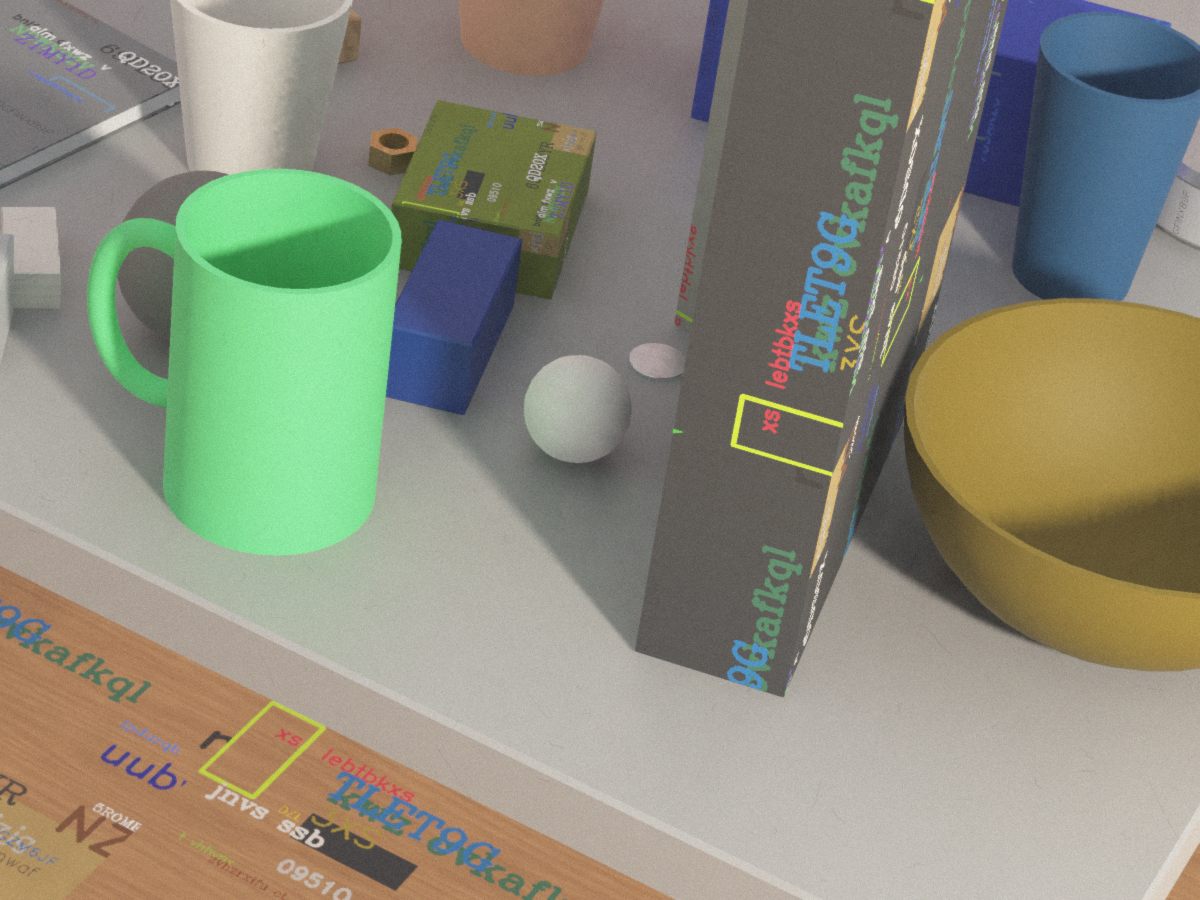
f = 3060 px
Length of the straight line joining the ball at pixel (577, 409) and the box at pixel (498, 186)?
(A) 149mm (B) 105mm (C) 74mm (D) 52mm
A

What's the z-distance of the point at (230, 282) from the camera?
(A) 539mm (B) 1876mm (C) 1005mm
C

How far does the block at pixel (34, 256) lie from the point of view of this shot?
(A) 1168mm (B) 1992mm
A

